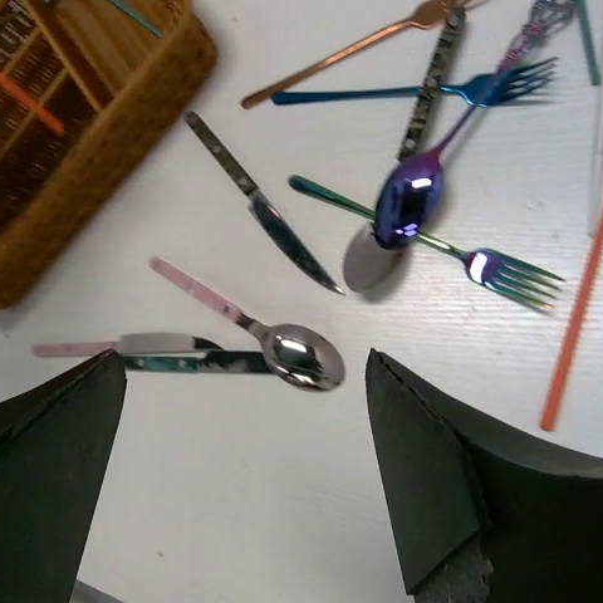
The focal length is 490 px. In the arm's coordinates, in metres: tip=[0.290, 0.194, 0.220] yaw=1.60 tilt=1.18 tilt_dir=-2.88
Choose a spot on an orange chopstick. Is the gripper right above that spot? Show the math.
Orange chopstick: at (589, 273)
Where the gripper would land: (408, 398)
Gap right in the image ≈ 0.111 m
Gap up in the image ≈ 0.070 m
Image right, in the arm's axes = (cos(yaw), sin(yaw)) = (cos(1.60), sin(1.60)) = (-0.029, 1.000)
Image up, in the arm's axes = (-sin(yaw), cos(yaw)) = (-1.000, -0.029)
Move = gap right × image right + gap up × image up = 0.111 × (-0.029, 1.000) + 0.070 × (-1.000, -0.029) = (-0.073, 0.109) m
New position = tip + move = (0.290, 0.194) + (-0.073, 0.109) = (0.217, 0.303) m
Distance to move = √((-0.073)² + 0.109²) = 0.131 m
Lined up (within 0.02 m)? 0.131 ≥ 0.02, so no
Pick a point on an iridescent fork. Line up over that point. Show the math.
Iridescent fork: at (520, 282)
Where the gripper would land: (408, 398)
Gap right in the image ≈ 0.074 m
Gap up in the image ≈ 0.069 m
Image right, in the arm's axes = (cos(yaw), sin(yaw)) = (cos(1.60), sin(1.60)) = (-0.029, 1.000)
Image up, in the arm's axes = (-sin(yaw), cos(yaw)) = (-1.000, -0.029)
Move = gap right × image right + gap up × image up = 0.074 × (-0.029, 1.000) + 0.069 × (-1.000, -0.029) = (-0.071, 0.072) m
New position = tip + move = (0.290, 0.194) + (-0.071, 0.072) = (0.219, 0.266) m
Distance to move = √((-0.071)² + 0.072²) = 0.101 m
Lined up already (within 0.02 m)? 0.101 ≥ 0.02, so no
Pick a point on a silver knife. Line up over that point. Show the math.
Silver knife: at (260, 207)
Where the gripper would land: (408, 398)
Gap right in the image ≈ -0.109 m
Gap up in the image ≈ 0.155 m
Image right, in the arm's axes = (cos(yaw), sin(yaw)) = (cos(1.60), sin(1.60)) = (-0.029, 1.000)
Image up, in the arm's axes = (-sin(yaw), cos(yaw)) = (-1.000, -0.029)
Move = gap right × image right + gap up × image up = -0.109 × (-0.029, 1.000) + 0.155 × (-1.000, -0.029) = (-0.152, -0.113) m
New position = tip + move = (0.290, 0.194) + (-0.152, -0.113) = (0.138, 0.081) m
Distance to move = √((-0.152)² + (-0.113)²) = 0.189 m
Lined up already (within 0.02 m)? 0.189 ≥ 0.02, so no
